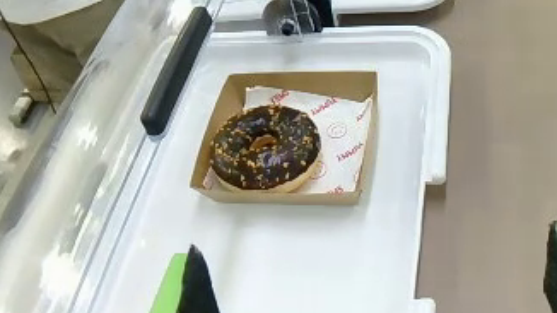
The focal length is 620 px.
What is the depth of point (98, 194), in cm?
29.0
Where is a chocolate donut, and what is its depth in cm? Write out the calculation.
Location: (265, 147)
Edge pixels: (213, 146), (320, 150)
Span in pixels = √((320 - 213)² + (150 - 146)²) = 107 px
Real span ≈ 9.0 cm
Distance = focal length · real span / span in pixels = 620 · 9.0 / 107 = 52.1 cm
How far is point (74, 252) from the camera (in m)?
0.286
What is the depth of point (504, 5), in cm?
62.9
